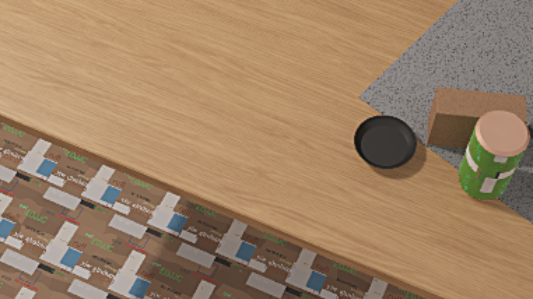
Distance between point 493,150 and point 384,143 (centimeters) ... 18
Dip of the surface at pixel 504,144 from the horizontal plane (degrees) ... 2
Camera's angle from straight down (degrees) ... 31
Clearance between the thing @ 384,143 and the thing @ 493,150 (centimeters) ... 6
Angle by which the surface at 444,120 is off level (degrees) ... 89
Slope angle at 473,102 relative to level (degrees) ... 0
